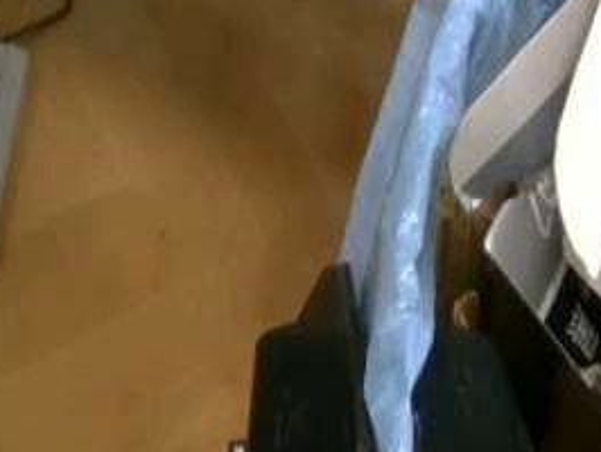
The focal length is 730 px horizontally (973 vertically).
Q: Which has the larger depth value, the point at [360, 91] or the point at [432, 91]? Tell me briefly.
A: The point at [360, 91] is deeper.
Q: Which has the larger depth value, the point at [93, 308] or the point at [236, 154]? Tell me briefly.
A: The point at [236, 154] is deeper.
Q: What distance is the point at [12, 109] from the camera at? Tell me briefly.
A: I'd estimate 946 mm.
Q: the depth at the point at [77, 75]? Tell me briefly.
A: Looks like 1055 mm.
